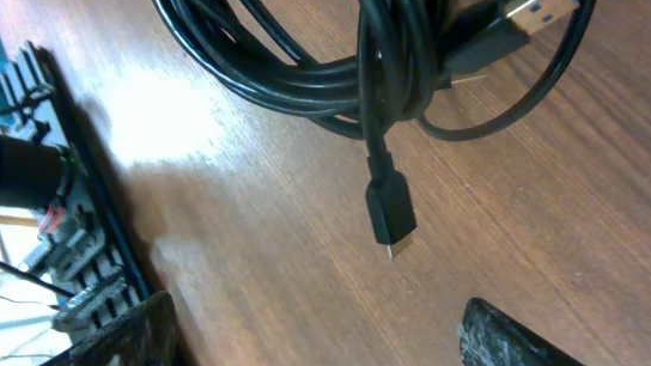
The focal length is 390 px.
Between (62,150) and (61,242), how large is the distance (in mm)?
92

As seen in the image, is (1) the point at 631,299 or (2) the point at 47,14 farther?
(2) the point at 47,14

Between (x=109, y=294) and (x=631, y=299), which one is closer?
(x=631, y=299)

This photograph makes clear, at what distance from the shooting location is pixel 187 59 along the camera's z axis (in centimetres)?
37.6

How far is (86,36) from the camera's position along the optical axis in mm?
448

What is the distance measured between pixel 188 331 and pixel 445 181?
0.783 feet

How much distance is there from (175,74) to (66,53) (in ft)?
0.614

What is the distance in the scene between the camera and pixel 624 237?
0.219m

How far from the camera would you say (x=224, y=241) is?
32.2 centimetres

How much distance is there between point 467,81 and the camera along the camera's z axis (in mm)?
267

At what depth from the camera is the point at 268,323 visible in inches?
11.57

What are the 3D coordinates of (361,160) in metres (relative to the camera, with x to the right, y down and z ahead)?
(0.027, -0.016, 0.287)

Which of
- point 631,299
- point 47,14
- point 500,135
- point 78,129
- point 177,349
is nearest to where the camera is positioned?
point 631,299

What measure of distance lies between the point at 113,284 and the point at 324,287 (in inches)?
7.46

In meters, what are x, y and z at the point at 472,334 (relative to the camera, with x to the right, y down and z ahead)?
(0.033, 0.034, 0.089)

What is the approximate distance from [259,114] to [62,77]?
0.290m

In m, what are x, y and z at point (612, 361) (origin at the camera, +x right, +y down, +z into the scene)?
(0.155, 0.097, 0.211)

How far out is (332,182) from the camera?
0.294 metres

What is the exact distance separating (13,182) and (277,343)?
0.853 feet

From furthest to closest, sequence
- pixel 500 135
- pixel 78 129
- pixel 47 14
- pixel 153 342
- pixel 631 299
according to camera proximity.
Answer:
pixel 47 14
pixel 78 129
pixel 500 135
pixel 631 299
pixel 153 342

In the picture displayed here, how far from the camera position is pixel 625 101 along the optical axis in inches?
9.03

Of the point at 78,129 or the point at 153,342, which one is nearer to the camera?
the point at 153,342

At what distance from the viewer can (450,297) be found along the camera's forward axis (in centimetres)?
24.8
